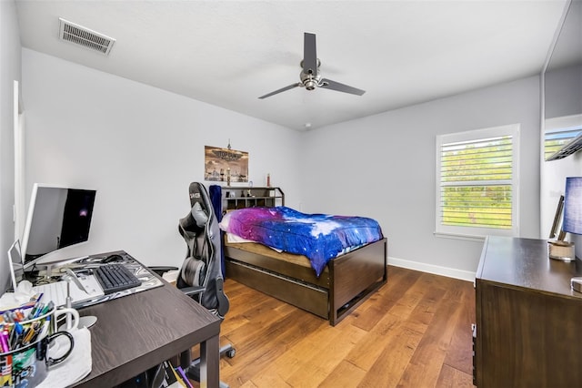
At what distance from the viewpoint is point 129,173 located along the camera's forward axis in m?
3.00

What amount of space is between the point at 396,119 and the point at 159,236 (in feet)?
13.5

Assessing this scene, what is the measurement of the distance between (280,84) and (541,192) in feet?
11.3

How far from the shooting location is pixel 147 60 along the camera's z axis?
2.57m

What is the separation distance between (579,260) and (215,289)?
2.26 m

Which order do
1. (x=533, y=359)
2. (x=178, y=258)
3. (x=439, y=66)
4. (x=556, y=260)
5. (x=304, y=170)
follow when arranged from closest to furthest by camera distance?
1. (x=533, y=359)
2. (x=556, y=260)
3. (x=439, y=66)
4. (x=178, y=258)
5. (x=304, y=170)

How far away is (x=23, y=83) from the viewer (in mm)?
2342

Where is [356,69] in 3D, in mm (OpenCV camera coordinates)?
(760, -1432, 2736)

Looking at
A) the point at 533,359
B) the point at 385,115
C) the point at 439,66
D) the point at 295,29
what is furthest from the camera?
the point at 385,115

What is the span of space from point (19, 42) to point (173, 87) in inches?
54.3

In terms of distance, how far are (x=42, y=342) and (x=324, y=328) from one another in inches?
81.8

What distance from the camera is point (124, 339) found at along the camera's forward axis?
769 millimetres

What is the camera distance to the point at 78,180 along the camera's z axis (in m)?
2.63

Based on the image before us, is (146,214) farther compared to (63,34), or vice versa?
(146,214)

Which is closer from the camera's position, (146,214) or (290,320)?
(290,320)

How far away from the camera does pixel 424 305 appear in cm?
265

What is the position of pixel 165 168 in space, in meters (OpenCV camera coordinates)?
(-1.76, -0.36, 3.32)

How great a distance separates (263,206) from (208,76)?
2.40m

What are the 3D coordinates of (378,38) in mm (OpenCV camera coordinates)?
(811, -1432, 2191)

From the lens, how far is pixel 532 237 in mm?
2893

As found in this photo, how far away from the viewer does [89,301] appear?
3.34 feet

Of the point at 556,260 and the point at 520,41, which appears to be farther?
the point at 520,41

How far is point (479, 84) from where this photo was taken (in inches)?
122
